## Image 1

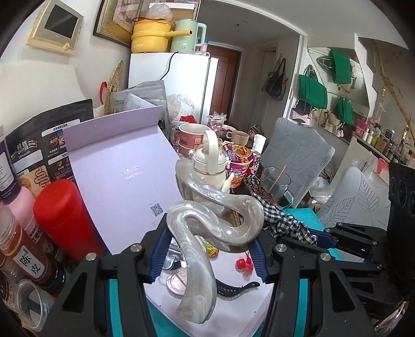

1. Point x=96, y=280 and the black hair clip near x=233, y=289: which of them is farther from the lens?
Of point x=96, y=280 and the black hair clip near x=233, y=289, the more distant from the viewpoint is the black hair clip near x=233, y=289.
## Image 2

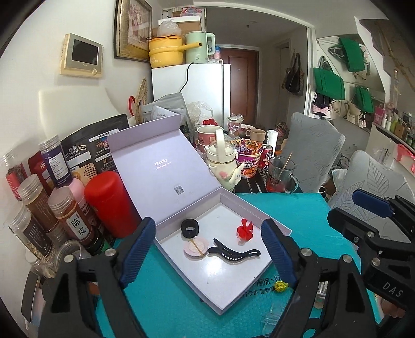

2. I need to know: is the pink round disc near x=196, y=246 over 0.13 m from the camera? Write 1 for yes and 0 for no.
1
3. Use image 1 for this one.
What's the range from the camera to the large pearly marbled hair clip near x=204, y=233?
The z-distance from the camera to the large pearly marbled hair clip near x=204, y=233 is 0.095 m.
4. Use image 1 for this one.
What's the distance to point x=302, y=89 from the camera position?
Looking through the camera, point x=302, y=89 is about 1.321 m away.
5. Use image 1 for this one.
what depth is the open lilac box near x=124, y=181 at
The camera's distance to the open lilac box near x=124, y=181 comes out to 0.258 m.
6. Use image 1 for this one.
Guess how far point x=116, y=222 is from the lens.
Seen from the camera, point x=116, y=222 lies at a depth of 0.219 m.
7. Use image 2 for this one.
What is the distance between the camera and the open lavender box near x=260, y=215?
The open lavender box near x=260, y=215 has a depth from the camera of 0.352 m.
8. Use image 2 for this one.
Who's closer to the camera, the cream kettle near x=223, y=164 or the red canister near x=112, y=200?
Measured from the camera, the closer of the cream kettle near x=223, y=164 and the red canister near x=112, y=200 is the red canister.
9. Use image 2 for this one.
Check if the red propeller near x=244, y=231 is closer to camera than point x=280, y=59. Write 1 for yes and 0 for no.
1
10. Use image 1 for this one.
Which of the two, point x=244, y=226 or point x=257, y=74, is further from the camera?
Depth comparison of point x=244, y=226 and point x=257, y=74: the farther is point x=257, y=74.
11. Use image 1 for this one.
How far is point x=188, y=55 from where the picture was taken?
Looking through the camera, point x=188, y=55 is about 0.693 m away.
